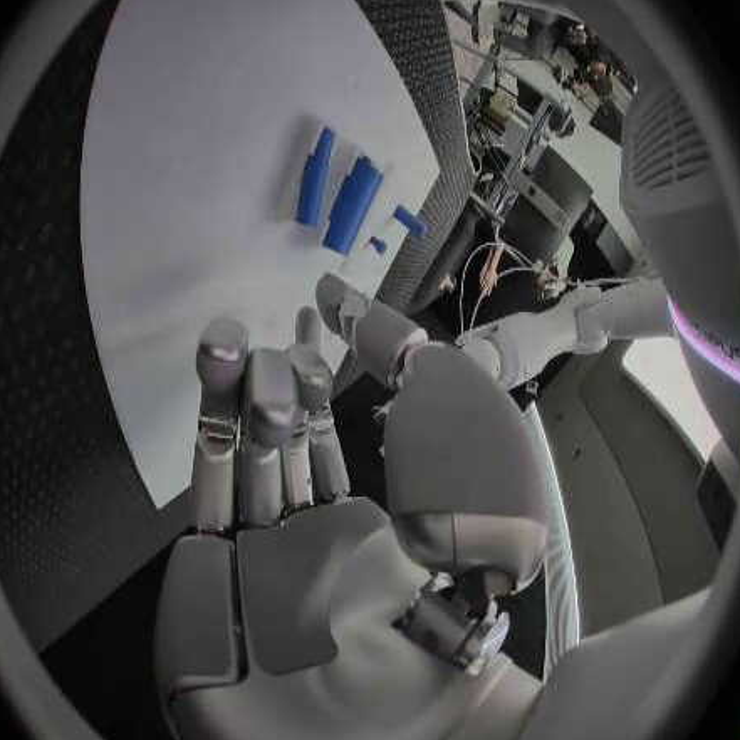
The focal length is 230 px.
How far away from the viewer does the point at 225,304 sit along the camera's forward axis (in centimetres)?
13.6

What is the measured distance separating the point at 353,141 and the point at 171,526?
1.447ft

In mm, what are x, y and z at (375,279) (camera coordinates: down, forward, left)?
(-114, 343, -9)

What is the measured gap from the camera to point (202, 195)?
0.261 ft

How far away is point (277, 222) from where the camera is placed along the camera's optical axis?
0.134 m

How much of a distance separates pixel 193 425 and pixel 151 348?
10.0 cm

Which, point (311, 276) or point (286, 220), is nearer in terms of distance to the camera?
point (286, 220)

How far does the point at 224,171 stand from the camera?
0.082 metres

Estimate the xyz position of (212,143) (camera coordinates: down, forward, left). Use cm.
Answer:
(-8.6, 6.7, 7.2)

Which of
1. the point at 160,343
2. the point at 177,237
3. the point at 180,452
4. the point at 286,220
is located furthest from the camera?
the point at 180,452

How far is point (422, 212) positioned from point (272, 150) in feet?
1.025

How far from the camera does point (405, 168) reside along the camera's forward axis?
21.4 cm

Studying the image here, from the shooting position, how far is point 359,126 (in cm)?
13.1

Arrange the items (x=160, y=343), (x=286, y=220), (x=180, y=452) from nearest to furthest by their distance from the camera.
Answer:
(x=160, y=343)
(x=286, y=220)
(x=180, y=452)

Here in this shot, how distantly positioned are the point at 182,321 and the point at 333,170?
0.136 metres

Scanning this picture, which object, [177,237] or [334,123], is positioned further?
[334,123]

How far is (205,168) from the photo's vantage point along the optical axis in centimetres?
7.3

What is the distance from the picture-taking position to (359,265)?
26.9 cm

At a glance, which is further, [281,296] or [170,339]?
[281,296]

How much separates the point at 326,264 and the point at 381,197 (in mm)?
83

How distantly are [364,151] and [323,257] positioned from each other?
0.283 feet

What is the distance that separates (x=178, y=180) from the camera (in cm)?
6.5

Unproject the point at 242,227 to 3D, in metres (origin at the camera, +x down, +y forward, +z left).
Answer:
(-0.071, 0.113, 0.077)
